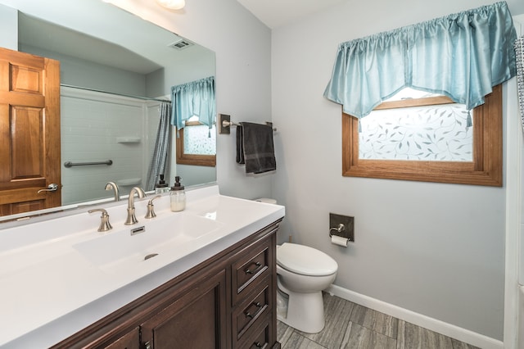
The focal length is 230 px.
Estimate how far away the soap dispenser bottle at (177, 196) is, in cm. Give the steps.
Opposite edges: (177, 175), (178, 211)
Physical size: about 19.5 cm
Size in the image = sqrt((178 - 177)^2 + (211 - 175)^2) = 36 px
Depth = focal length * physical size / size in the image = 230 * 19.5 / 36 = 124.6 cm
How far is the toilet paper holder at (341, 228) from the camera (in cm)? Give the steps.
Opposite edges: (349, 215), (349, 241)
Physical size: about 20.2 cm
Size in the image = 241 - 215 = 26 px
Depth = focal length * physical size / size in the image = 230 * 20.2 / 26 = 178.7 cm
